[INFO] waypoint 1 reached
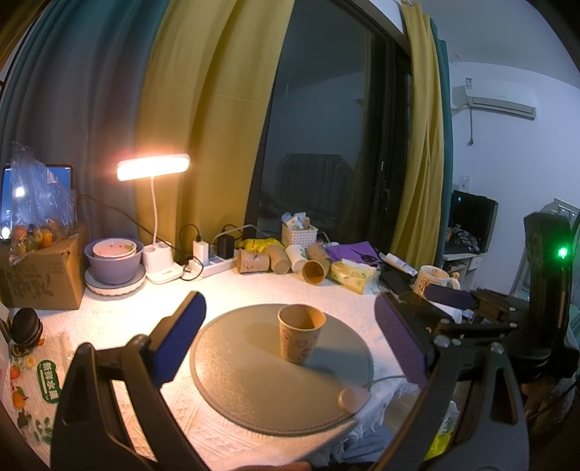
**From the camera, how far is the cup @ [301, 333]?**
Its depth is about 29.9 cm.

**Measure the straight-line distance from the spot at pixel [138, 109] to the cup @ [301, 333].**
59.0 cm

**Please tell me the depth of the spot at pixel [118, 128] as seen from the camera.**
Looks like 37.9 cm.

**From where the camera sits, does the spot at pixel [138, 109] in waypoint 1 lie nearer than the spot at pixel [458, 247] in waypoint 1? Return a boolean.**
true

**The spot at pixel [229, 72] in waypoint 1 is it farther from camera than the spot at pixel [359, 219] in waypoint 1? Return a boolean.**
false

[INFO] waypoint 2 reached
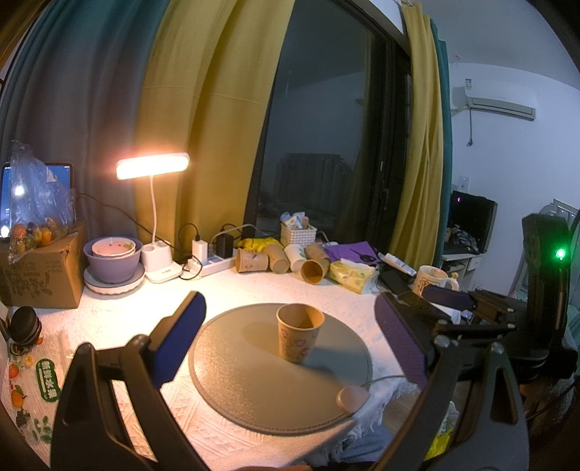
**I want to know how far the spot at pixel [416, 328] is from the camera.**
Looks like 7.7 cm.

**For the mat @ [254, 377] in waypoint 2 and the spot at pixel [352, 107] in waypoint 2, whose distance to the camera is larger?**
the spot at pixel [352, 107] in waypoint 2

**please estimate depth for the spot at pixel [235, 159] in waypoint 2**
Close to 61.0 cm.

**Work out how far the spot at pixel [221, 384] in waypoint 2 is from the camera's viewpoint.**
Roughly 26.0 cm.

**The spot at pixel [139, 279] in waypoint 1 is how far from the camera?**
Depth: 44.3 cm.

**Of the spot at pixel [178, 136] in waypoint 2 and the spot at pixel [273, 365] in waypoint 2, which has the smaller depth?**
It's the spot at pixel [273, 365] in waypoint 2.

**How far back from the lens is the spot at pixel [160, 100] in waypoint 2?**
Approximately 39.7 cm.

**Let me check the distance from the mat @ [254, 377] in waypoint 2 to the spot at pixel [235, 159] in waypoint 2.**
Roughly 55.5 cm in a straight line.

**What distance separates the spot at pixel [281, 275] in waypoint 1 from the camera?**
The spot at pixel [281, 275] in waypoint 1 sits about 66.0 cm away.

